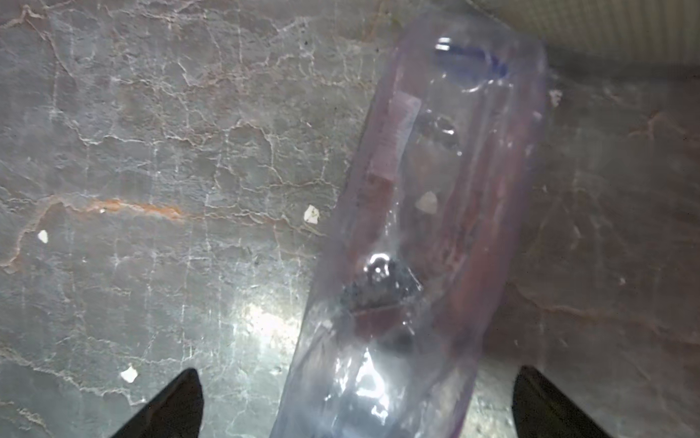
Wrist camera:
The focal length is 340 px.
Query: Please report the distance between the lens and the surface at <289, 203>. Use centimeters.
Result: It's 14.7cm away.
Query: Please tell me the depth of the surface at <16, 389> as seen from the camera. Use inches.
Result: The camera is 7.2in from the surface at <16, 389>.
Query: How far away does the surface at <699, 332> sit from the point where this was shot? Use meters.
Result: Roughly 0.118m.
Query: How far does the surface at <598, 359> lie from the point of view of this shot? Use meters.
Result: Around 0.125m.
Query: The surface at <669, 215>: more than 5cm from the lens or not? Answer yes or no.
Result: Yes
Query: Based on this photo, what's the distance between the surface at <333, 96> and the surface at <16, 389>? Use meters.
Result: Roughly 0.213m.
